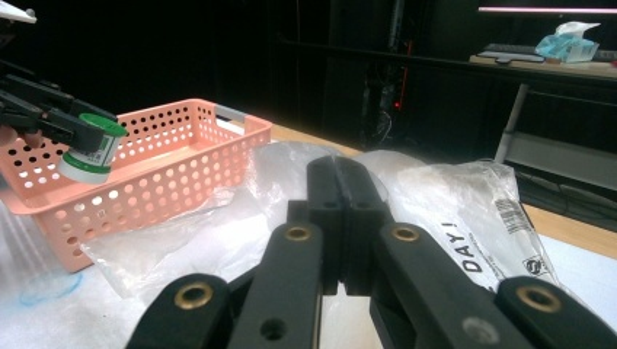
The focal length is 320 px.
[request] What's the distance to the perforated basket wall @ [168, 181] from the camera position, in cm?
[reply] 35.6 cm.
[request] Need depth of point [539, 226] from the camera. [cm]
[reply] 40.4 cm.
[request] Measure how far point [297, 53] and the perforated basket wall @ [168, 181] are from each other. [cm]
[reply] 127.7 cm.
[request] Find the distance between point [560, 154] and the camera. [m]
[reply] 1.430 m.
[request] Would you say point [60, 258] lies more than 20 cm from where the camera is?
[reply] Yes.
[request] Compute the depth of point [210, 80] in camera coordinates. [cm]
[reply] 136.2 cm.
